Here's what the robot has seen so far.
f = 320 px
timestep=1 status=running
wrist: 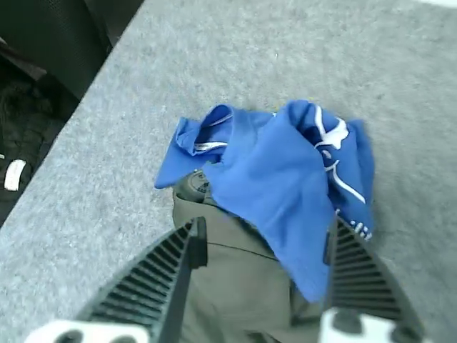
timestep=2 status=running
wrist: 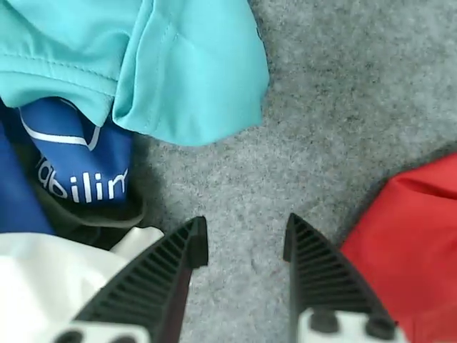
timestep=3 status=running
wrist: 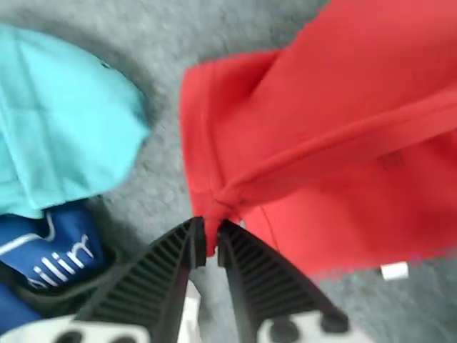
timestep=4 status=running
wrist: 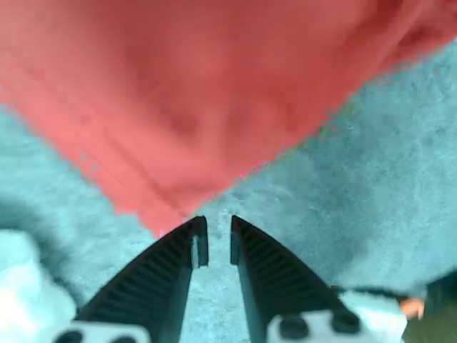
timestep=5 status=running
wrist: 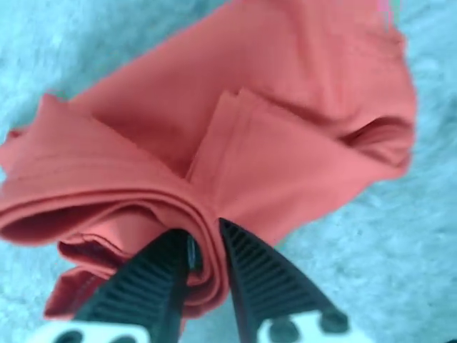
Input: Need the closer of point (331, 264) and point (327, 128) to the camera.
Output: The closer one is point (327, 128).
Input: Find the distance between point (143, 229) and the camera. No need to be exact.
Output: The depth is 13 cm.
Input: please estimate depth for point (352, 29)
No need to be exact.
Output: Approximately 15 cm.
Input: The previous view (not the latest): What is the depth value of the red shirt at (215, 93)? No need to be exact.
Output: 14 cm or so.
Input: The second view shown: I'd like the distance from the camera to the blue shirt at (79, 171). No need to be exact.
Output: 17 cm from the camera.
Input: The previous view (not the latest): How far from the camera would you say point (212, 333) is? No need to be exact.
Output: Looks like 24 cm.
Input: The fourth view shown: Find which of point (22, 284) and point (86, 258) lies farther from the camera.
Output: Point (86, 258), I'd say.
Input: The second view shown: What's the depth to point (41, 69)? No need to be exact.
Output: Approximately 15 cm.
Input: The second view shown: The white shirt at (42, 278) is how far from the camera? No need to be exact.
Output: I'd say 14 cm.
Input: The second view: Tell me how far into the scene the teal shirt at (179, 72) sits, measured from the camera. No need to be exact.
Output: I'd say 18 cm.
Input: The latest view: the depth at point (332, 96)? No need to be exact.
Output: Close to 16 cm.
